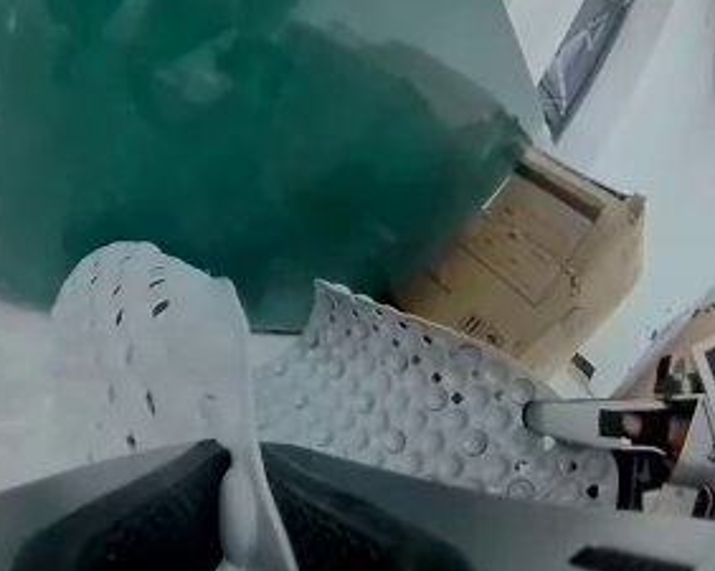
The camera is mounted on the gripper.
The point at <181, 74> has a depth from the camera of 23 centimeters.
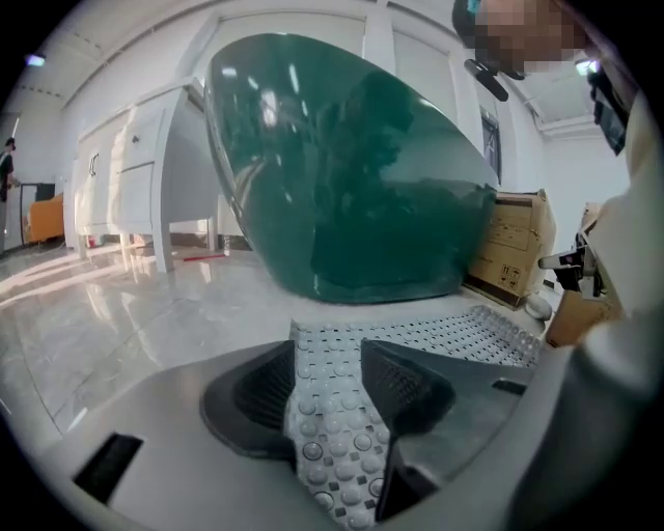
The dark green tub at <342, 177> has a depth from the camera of 27 centimeters.
